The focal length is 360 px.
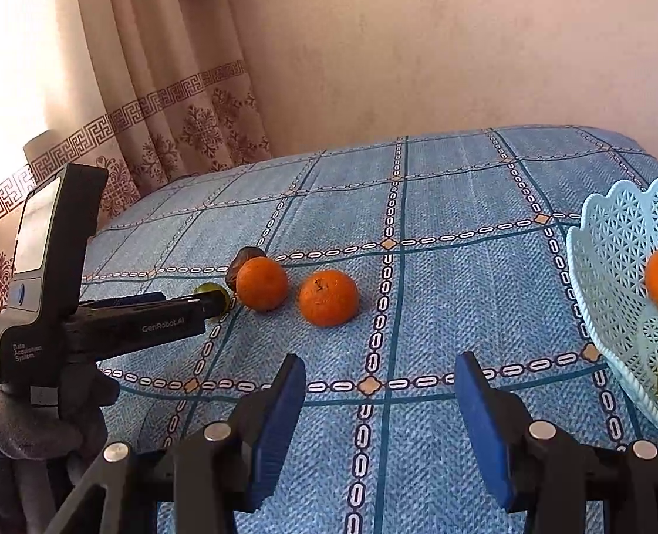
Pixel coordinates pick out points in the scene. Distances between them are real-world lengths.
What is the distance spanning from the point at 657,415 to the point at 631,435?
0.060 metres

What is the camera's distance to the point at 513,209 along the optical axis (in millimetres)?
273

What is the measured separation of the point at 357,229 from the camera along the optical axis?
0.319 metres

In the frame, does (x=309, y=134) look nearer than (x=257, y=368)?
No

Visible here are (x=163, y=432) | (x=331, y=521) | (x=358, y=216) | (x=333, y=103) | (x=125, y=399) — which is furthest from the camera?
(x=333, y=103)

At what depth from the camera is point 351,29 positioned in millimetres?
922

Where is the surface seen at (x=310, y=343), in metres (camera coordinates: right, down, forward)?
(-0.013, 0.050, 0.235)

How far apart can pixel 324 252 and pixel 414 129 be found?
92.0 centimetres

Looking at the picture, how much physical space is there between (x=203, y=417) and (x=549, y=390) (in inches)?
7.99

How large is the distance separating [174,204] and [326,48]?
2.538ft

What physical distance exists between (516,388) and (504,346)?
0.096ft

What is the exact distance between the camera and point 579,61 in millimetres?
775

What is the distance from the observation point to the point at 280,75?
1065mm

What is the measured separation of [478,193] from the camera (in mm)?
309

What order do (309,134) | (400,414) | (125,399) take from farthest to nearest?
(309,134) > (125,399) > (400,414)

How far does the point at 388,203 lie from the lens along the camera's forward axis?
34.2 centimetres

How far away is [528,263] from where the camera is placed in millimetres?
224

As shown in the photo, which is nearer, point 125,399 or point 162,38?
point 125,399

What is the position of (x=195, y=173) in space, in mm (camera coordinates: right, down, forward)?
(-344, -235, 857)

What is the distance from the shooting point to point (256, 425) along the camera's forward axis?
8.4cm

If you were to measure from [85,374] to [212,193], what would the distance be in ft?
1.254

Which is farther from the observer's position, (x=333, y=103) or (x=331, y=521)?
(x=333, y=103)

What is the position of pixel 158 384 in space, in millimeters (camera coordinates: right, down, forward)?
(-130, 86, 240)
